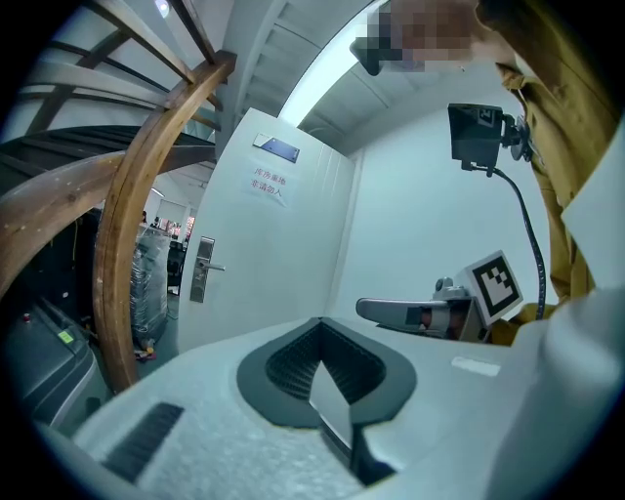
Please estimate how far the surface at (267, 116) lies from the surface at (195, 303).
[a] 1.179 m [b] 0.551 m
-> [a] 1.179 m
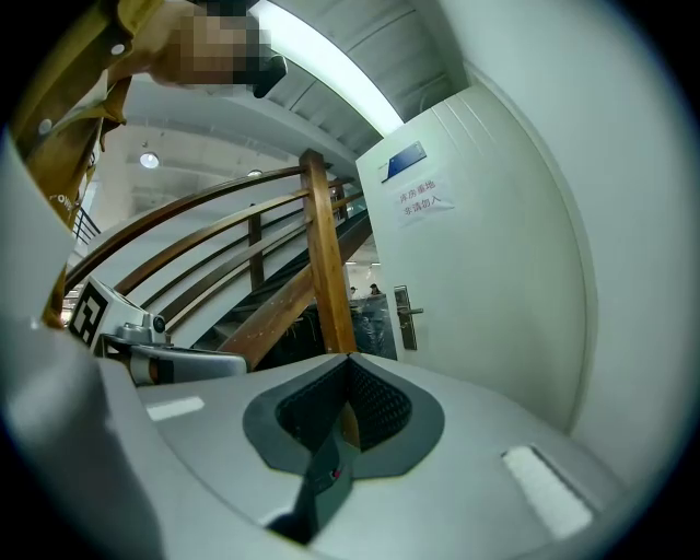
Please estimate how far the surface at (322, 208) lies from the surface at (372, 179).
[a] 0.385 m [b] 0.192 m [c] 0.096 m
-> [a] 0.385 m
